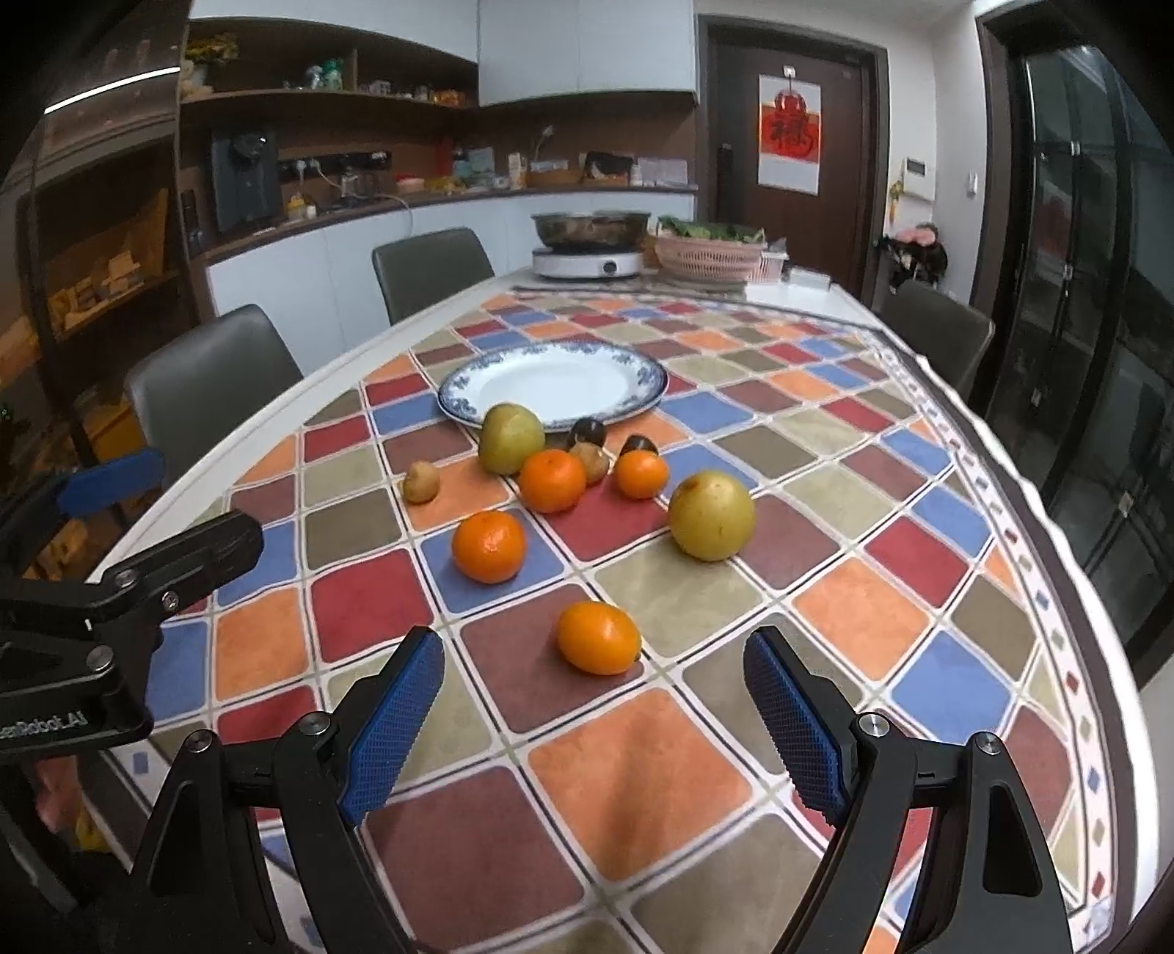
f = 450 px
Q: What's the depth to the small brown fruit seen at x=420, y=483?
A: The camera is 0.283 m from the small brown fruit seen at x=420, y=483.
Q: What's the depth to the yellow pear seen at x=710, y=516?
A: The camera is 0.225 m from the yellow pear seen at x=710, y=516.
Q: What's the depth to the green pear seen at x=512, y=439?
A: The camera is 0.291 m from the green pear seen at x=512, y=439.
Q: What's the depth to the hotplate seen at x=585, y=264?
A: The camera is 0.809 m from the hotplate seen at x=585, y=264.
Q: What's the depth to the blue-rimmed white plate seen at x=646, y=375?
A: The camera is 0.427 m from the blue-rimmed white plate seen at x=646, y=375.
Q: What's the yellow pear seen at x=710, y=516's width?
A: Around 0.047 m across.
